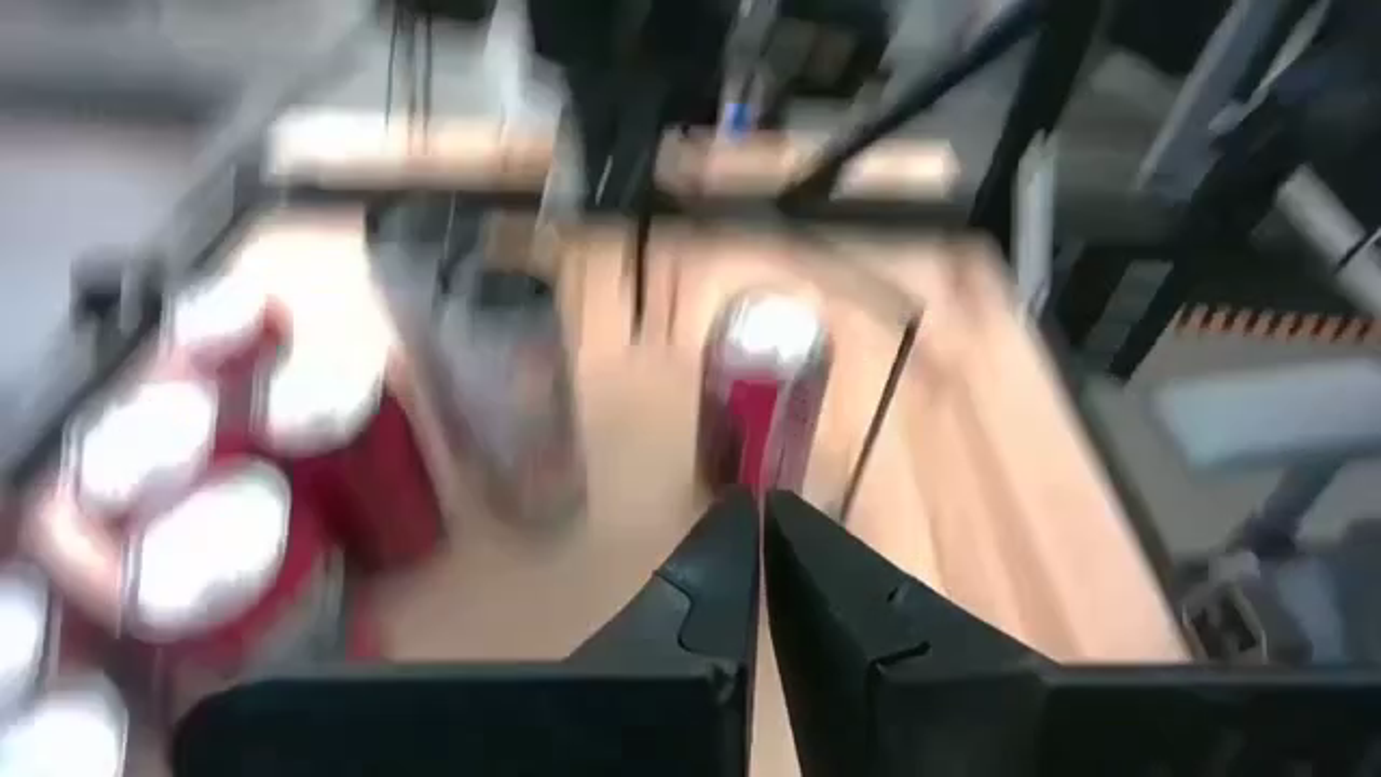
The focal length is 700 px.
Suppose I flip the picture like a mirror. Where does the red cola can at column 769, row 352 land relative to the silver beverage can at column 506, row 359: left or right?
left
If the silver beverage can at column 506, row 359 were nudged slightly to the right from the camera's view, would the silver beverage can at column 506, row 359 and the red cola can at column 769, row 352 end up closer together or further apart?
closer together
